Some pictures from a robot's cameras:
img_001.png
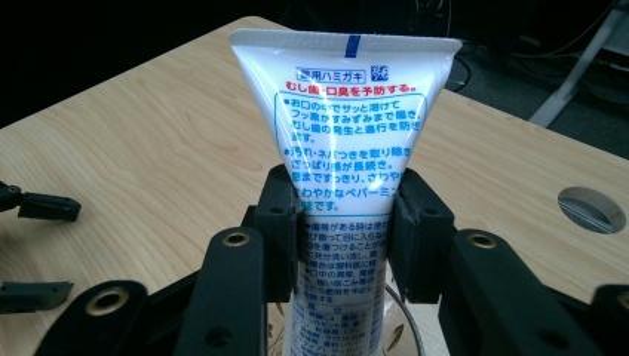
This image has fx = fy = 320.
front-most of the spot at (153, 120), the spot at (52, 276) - the spot at (52, 276)
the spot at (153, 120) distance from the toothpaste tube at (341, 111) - 14.1 inches
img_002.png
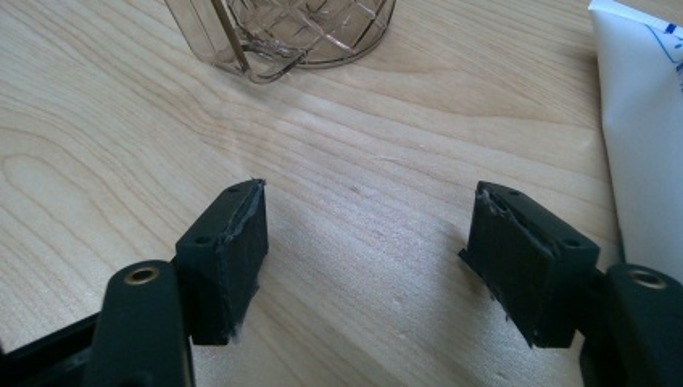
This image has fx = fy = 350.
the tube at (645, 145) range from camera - 4.0 inches
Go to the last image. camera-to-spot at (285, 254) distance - 4.2 inches
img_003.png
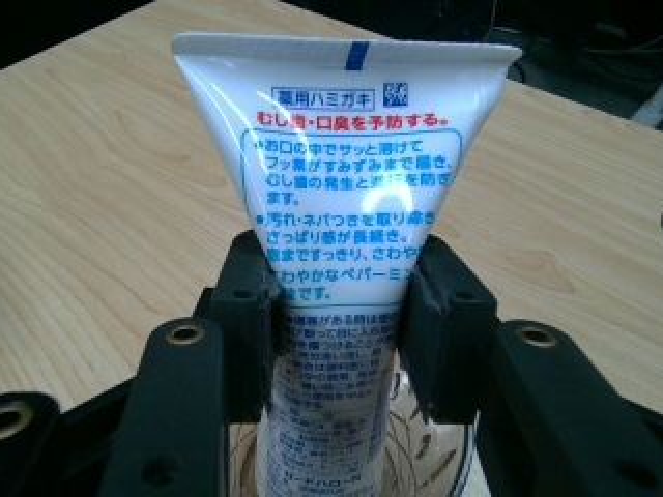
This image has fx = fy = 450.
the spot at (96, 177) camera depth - 12.2 inches
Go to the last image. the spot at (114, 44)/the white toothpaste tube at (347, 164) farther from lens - the spot at (114, 44)
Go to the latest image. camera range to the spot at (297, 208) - 3.3 inches
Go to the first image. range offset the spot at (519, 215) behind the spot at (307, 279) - 7.3 inches
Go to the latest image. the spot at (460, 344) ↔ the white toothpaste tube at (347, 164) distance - 1.5 inches
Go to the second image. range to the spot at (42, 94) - 5.4 inches
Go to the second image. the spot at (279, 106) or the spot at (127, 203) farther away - the spot at (279, 106)
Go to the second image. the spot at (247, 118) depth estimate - 5.1 inches
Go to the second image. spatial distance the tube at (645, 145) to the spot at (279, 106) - 4.7 inches
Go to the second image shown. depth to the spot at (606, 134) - 4.8 inches
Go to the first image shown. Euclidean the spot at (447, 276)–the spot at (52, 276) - 12.2 inches
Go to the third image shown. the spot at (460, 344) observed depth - 3.0 inches
